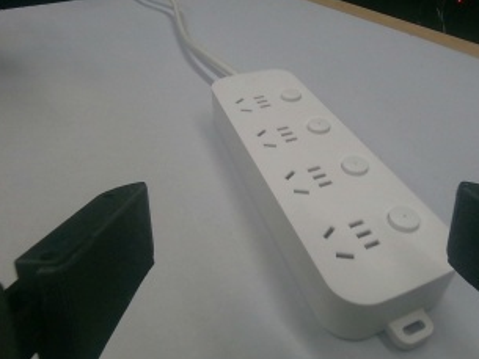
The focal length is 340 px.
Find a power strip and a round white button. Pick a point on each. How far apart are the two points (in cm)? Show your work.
Power strip: at (360, 234), depth ≈ 15.3 cm
Round white button: at (404, 218), depth ≈ 15.9 cm
Gap across the image ≈ 2.3 cm
Depth gap = 15.9 − 15.3 = 0.6 cm
Distance = √(gap across the image² + depth gap²) = √(2.3² + 0.6²) = 2.4 cm
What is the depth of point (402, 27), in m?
0.456
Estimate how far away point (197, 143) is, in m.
0.254
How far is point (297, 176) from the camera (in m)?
0.183
